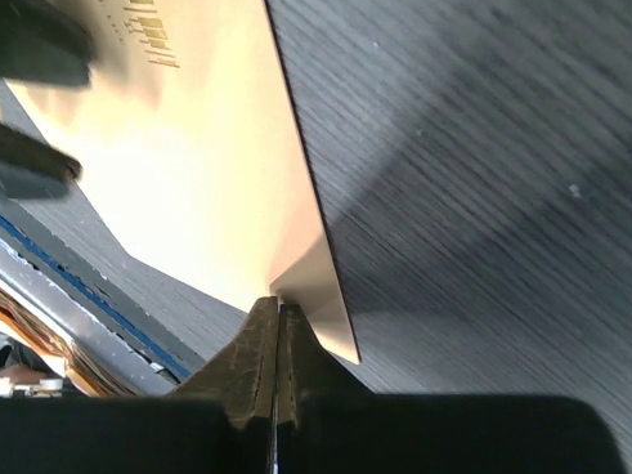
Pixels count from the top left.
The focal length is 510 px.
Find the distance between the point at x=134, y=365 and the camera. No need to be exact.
42 centimeters
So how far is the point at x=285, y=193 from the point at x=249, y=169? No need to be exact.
1 centimeter
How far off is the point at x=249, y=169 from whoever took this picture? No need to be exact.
11 centimeters
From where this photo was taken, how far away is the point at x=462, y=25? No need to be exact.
6 centimeters
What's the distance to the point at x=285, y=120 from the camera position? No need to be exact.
9 centimeters
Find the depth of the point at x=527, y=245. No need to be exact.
8 centimeters
